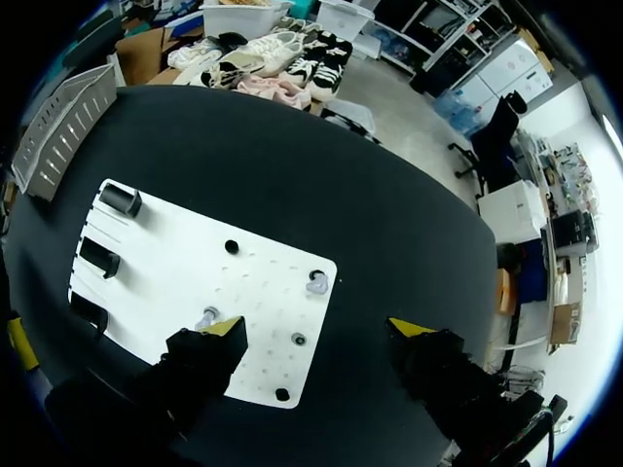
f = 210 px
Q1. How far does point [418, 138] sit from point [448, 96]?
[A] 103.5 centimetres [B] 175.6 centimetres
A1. A

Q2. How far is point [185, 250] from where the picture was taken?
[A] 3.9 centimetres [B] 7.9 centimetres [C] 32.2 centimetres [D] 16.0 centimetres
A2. D

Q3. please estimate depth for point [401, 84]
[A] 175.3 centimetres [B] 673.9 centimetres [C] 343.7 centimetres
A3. A

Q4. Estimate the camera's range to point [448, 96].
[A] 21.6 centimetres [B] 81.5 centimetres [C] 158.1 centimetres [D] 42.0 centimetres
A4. C

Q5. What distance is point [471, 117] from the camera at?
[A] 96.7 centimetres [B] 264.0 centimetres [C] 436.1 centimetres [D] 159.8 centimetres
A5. D

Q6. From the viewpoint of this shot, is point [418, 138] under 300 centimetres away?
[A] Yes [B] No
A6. A

